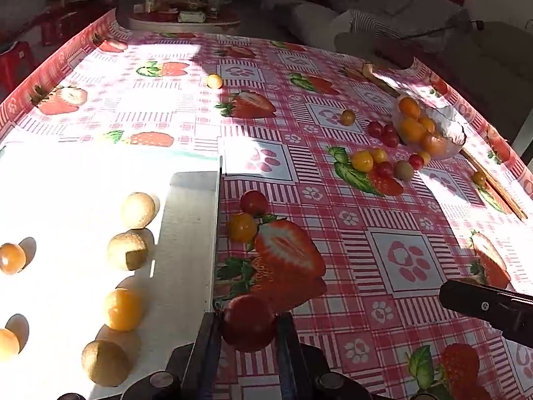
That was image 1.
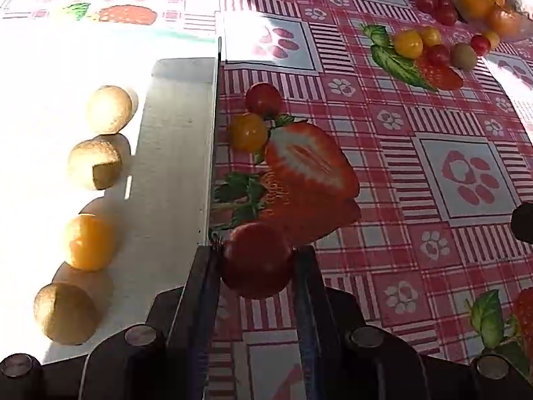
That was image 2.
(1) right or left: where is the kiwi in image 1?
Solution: left
